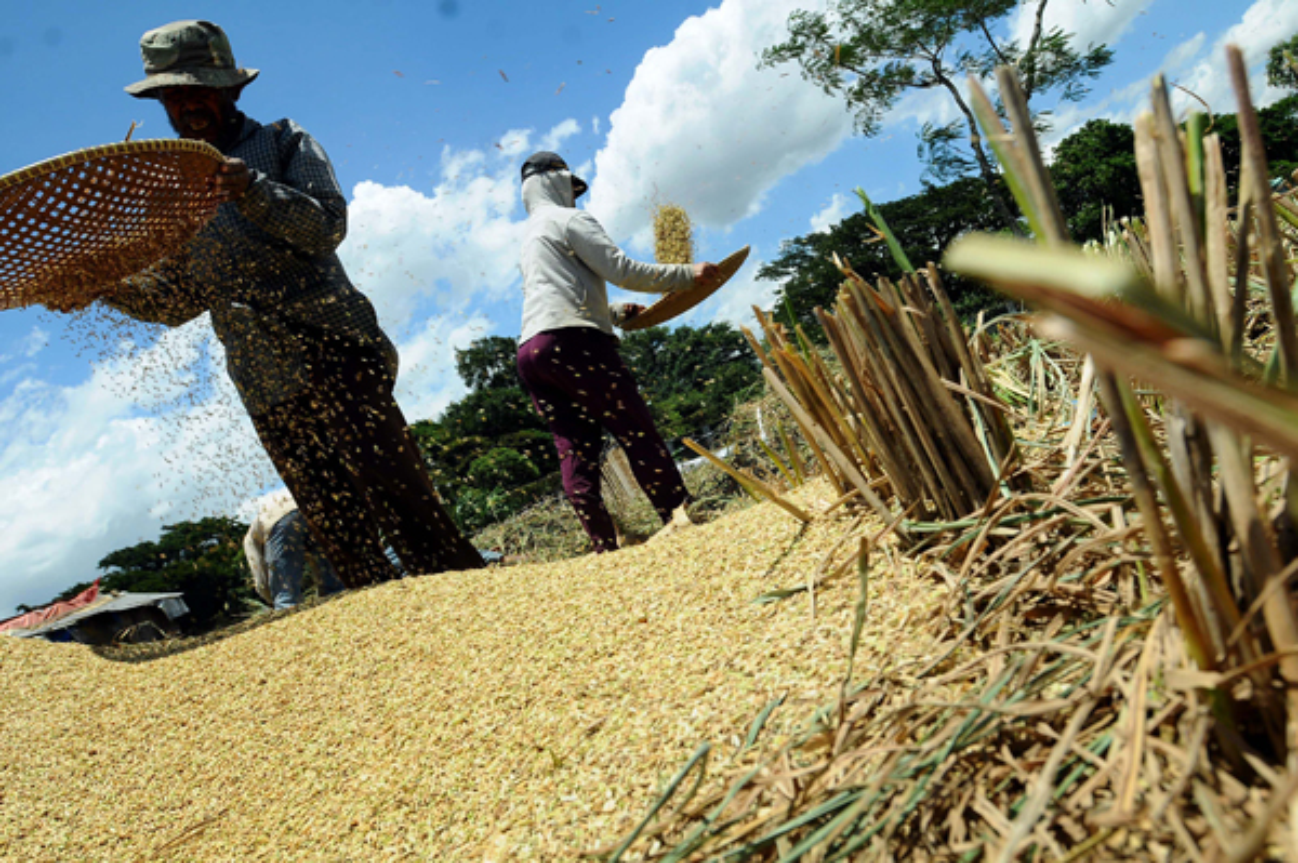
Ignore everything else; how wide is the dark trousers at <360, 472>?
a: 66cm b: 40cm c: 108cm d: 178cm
b

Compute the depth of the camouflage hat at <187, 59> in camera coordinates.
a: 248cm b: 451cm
a

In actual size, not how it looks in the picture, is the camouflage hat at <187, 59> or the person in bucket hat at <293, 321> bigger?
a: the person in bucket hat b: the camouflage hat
a

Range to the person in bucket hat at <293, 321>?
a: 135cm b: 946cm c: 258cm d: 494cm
c

